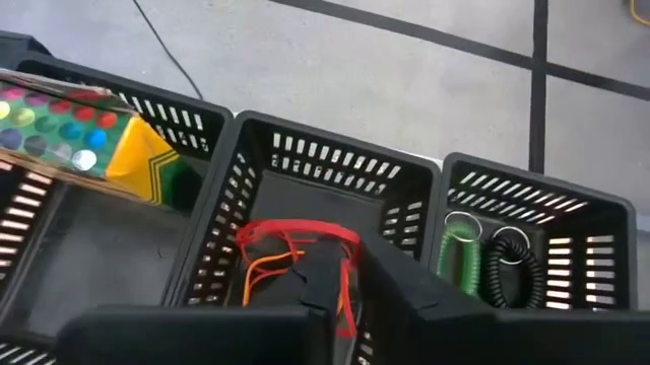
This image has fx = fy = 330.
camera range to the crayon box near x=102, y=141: 11.3 centimeters
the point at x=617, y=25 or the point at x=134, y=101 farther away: the point at x=617, y=25
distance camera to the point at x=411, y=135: 131.0 centimeters
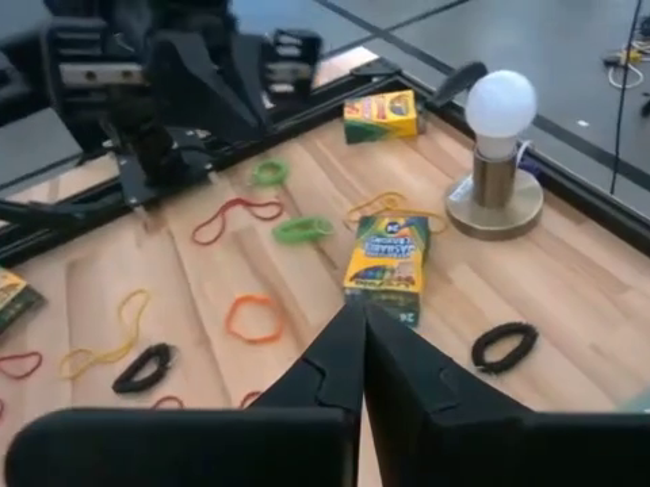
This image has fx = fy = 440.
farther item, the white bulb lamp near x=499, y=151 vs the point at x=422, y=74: the point at x=422, y=74
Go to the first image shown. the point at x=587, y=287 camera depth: 19.0 centimeters
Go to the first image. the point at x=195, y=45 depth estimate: 132.4 centimeters
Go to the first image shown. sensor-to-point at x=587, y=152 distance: 138.6 centimeters
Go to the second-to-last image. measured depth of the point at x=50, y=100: 11.3 centimeters
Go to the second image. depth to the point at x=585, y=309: 37.1 centimeters
